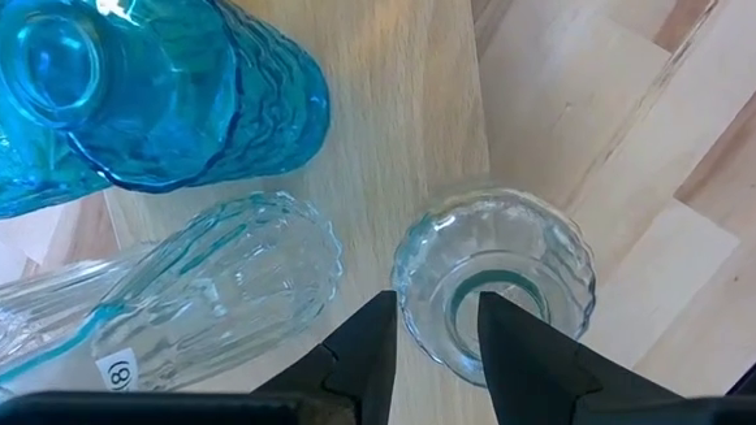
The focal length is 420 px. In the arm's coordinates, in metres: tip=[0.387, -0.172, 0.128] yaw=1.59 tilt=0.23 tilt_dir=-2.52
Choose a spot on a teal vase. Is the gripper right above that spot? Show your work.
Teal vase: pixel (129, 90)
Going straight down, the gripper lands at: (445, 296)
Offset right in the picture ≈ -0.073 m
Offset up in the picture ≈ 0.055 m
Picture right, in the arm's axes = (cos(yaw), sin(yaw)) = (cos(1.59), sin(1.59)) = (-0.019, 1.000)
Picture up, in the arm's axes = (-sin(yaw), cos(yaw)) = (-1.000, -0.019)
Move = offset right × picture right + offset up × picture up = -0.073 × (-0.019, 1.000) + 0.055 × (-1.000, -0.019) = (-0.054, -0.074) m
Target = tip + move = (0.387, -0.172) + (-0.054, -0.074) = (0.333, -0.246) m
Distance to move = √((-0.054)² + (-0.074)²) = 0.092 m
Lined up (within 0.02 m)? 0.092 ≥ 0.02, so no
